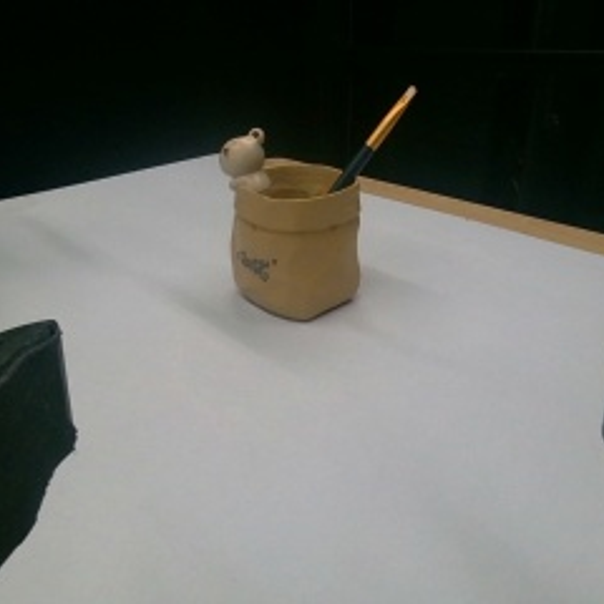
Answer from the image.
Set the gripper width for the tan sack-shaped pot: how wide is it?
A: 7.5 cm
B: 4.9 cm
A
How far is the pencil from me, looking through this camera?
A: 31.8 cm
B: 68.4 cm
A
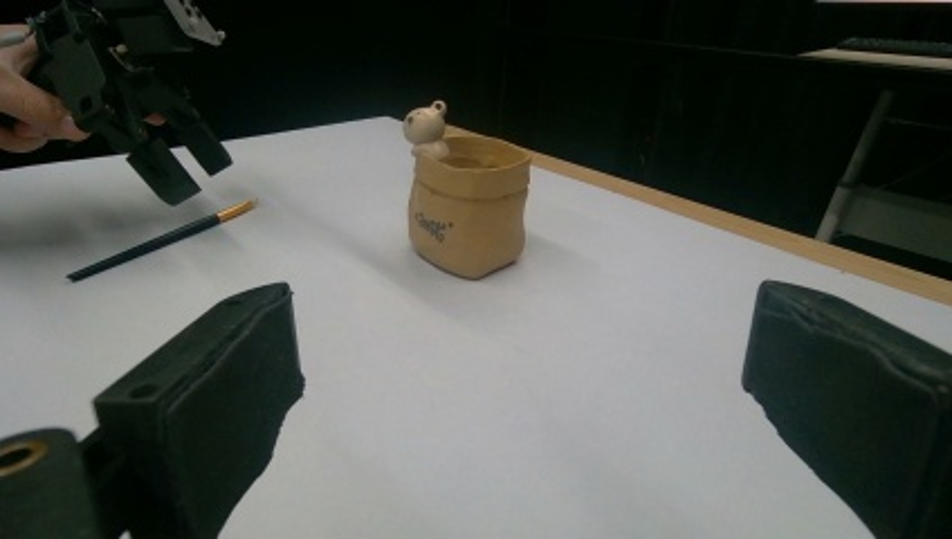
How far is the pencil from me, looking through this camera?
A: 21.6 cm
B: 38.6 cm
B
